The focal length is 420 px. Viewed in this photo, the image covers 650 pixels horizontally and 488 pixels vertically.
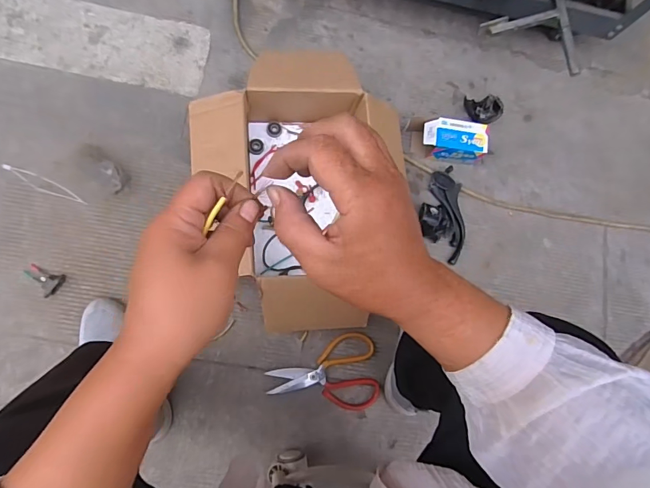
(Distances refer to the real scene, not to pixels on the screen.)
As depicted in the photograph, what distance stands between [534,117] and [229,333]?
2.550 feet

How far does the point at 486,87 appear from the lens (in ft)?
2.98

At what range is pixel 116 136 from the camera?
0.79m

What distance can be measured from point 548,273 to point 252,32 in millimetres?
772

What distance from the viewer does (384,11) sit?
2.950 feet

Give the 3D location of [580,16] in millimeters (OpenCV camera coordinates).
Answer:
(513, -456, 852)

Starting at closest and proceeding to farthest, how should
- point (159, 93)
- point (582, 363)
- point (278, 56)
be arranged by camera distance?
point (582, 363)
point (278, 56)
point (159, 93)

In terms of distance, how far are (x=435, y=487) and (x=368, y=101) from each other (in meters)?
0.60

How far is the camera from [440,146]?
80.8 centimetres

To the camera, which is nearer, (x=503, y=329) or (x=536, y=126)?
(x=503, y=329)

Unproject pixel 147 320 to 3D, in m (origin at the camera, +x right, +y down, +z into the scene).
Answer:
(-0.100, 0.043, 0.235)

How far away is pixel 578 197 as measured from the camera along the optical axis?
0.89 metres

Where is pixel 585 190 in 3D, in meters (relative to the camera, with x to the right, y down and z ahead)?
(0.555, -0.114, 0.903)

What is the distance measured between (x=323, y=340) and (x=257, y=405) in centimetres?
16.3

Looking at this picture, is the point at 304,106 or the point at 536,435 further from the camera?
the point at 304,106

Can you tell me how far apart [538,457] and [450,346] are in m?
0.09

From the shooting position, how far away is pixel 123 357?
23.2 centimetres

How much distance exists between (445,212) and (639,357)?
47.5 centimetres

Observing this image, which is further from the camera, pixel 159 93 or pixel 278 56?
pixel 159 93

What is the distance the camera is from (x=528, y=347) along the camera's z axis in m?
0.27

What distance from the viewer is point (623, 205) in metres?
0.89

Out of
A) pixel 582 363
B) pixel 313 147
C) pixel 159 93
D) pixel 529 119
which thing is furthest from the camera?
pixel 529 119

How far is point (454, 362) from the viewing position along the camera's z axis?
27.2 cm
